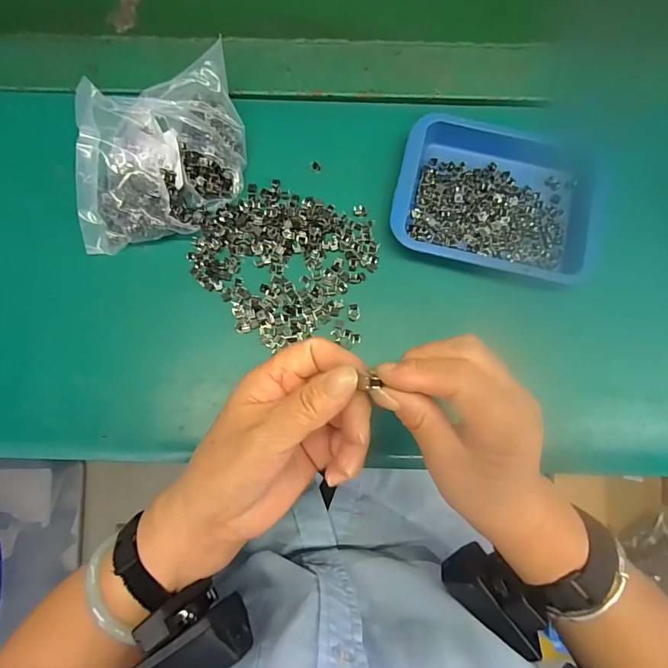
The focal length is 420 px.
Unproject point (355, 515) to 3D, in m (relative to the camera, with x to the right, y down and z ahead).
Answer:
(0.021, 0.177, 0.409)

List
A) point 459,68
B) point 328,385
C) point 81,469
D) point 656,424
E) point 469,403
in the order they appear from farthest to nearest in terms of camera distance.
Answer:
point 81,469, point 459,68, point 656,424, point 328,385, point 469,403

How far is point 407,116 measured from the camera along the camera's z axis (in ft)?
1.193

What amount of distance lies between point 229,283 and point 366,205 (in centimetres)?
12.9

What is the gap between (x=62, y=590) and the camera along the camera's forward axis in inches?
10.00

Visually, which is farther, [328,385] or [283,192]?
[283,192]

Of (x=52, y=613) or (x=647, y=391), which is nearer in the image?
(x=52, y=613)

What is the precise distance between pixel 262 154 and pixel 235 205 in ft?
0.160

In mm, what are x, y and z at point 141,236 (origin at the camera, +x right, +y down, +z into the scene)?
(-150, -76, 330)

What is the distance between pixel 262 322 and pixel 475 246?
17.8 cm

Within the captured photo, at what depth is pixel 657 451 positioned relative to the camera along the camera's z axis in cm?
30.8

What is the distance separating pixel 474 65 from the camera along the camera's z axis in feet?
1.209

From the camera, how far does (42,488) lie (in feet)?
2.843

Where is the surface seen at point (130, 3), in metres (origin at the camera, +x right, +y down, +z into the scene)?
(-0.188, -0.305, 0.393)

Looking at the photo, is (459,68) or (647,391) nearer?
(647,391)

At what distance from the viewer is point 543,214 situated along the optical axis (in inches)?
13.59

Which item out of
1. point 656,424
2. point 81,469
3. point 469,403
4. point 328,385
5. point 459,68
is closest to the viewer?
point 469,403

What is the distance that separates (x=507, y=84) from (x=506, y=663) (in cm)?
41.9

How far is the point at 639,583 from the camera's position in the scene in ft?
0.840

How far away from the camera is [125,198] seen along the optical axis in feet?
1.037

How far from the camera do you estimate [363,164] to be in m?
0.358

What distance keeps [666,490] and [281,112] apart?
1157 millimetres

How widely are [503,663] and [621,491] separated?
3.260 feet
